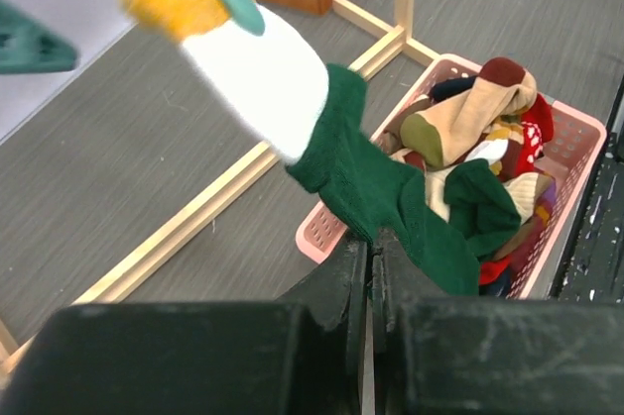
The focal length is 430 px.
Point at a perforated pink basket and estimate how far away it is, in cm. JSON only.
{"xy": [571, 152], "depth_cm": 49.2}
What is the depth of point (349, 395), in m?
0.065
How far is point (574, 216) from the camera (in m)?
0.500
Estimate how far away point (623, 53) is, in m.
0.619
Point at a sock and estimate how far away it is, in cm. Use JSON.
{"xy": [440, 130], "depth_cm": 46.3}
